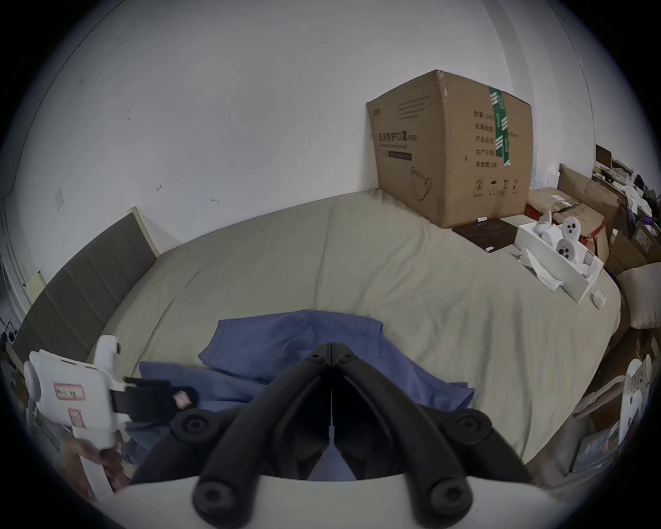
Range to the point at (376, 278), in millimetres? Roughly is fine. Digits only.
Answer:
423
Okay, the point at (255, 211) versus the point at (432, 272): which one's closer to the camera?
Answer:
point at (432, 272)
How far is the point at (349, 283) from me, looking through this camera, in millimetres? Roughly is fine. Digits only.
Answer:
427
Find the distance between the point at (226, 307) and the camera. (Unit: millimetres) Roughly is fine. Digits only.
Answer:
434
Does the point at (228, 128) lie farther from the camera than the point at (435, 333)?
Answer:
yes
